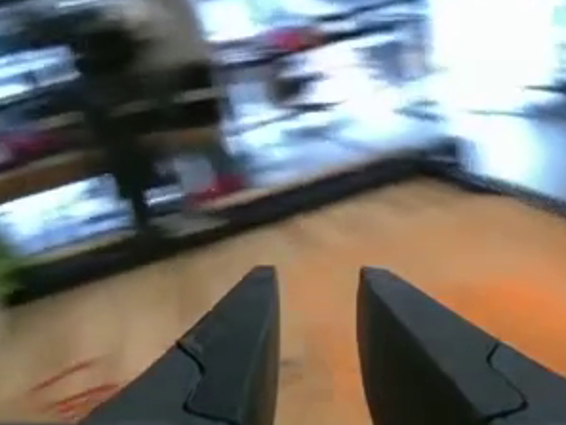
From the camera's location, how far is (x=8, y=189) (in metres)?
1.762

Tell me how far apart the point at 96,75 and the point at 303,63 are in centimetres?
344.1

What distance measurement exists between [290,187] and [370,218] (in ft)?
0.557

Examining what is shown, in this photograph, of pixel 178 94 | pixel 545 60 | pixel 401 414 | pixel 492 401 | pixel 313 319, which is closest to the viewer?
pixel 492 401

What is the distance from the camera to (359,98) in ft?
13.139

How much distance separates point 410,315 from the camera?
0.283 ft

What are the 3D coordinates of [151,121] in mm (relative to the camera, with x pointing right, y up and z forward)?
(-120, 83, 560)

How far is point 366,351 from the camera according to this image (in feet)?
0.327

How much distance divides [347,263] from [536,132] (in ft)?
11.740

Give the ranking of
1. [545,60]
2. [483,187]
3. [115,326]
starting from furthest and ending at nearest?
[545,60] > [483,187] > [115,326]

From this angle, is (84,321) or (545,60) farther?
(545,60)

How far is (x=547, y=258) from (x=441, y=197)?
256 mm

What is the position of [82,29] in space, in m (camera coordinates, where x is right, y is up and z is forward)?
(-0.189, 0.173, 0.576)

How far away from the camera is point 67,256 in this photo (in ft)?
2.555

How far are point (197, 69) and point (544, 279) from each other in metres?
0.355

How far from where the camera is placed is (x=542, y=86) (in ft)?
13.098

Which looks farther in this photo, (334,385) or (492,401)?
(334,385)

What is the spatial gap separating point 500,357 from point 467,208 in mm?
468

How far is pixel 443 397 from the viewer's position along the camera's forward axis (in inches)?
2.84

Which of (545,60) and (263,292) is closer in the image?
(263,292)

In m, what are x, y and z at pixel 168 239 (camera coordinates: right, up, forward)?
(-0.140, -0.032, 0.759)

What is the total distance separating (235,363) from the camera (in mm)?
70

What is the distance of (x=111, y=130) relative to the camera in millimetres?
556
